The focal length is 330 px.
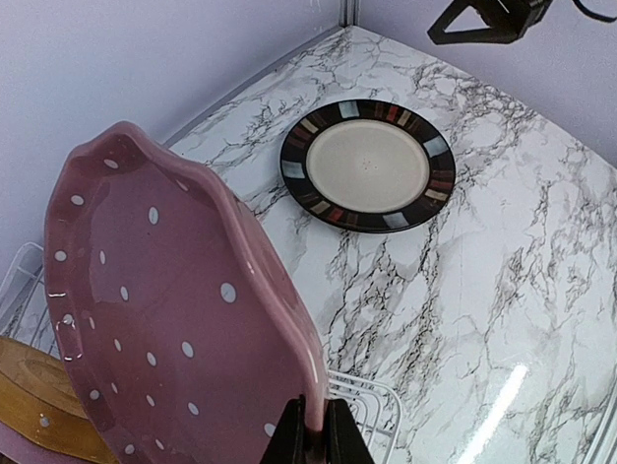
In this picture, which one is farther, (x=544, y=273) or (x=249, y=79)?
(x=249, y=79)

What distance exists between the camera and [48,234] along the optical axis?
14.8 cm

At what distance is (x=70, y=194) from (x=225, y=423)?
5.28 inches

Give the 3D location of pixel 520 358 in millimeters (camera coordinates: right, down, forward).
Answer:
(232, 137, 295)

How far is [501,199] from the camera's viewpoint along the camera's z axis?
39.3 cm

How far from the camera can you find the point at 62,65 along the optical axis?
0.960ft

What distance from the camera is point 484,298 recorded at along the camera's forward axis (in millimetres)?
333

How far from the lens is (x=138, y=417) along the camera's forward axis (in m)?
0.15

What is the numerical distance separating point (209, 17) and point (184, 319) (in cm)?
47.3

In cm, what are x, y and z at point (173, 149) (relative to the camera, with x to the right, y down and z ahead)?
(-20.7, -12.7, 47.2)

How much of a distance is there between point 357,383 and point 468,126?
0.41 metres

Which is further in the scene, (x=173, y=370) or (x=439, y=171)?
(x=439, y=171)

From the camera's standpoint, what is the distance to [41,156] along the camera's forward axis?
333 millimetres

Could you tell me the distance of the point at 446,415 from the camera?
0.910 feet

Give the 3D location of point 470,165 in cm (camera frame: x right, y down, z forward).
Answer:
(22.7, -9.5, 42.3)

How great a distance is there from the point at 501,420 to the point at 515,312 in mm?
122

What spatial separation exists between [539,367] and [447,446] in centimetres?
13.8

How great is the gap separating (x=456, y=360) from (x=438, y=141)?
10.92 inches

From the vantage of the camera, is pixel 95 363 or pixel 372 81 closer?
pixel 95 363

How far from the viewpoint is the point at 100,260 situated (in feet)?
0.51

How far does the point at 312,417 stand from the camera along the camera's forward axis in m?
0.07

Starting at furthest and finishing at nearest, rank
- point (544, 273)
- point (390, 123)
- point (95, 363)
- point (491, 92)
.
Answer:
point (491, 92) → point (390, 123) → point (544, 273) → point (95, 363)

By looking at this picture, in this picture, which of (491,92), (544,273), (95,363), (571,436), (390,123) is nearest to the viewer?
(95,363)
